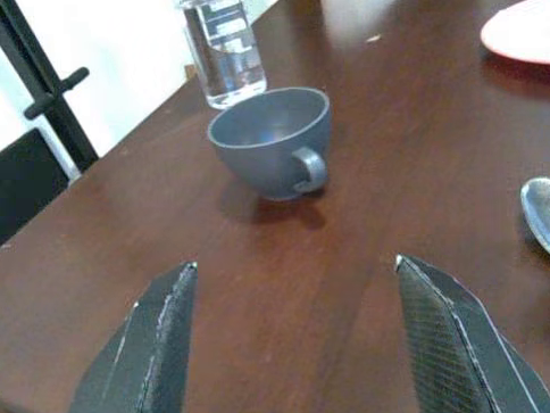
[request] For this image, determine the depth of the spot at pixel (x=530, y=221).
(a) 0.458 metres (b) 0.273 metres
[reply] (b)
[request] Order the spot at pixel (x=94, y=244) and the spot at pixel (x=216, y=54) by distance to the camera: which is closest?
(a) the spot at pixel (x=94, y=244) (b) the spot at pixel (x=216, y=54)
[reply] (a)
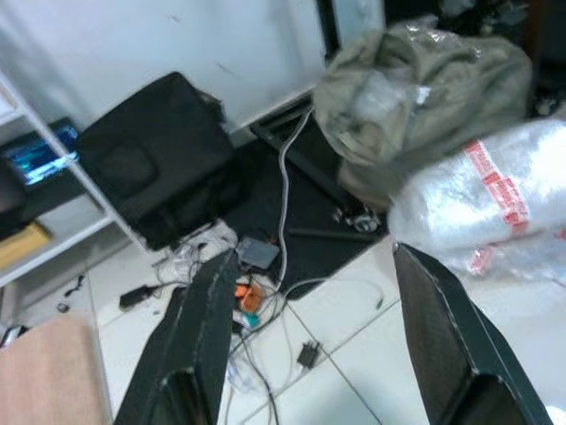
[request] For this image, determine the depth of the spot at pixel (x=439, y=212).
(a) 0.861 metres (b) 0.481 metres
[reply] (a)
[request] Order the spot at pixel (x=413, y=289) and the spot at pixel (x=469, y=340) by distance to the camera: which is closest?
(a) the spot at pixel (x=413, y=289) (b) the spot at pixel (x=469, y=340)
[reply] (b)
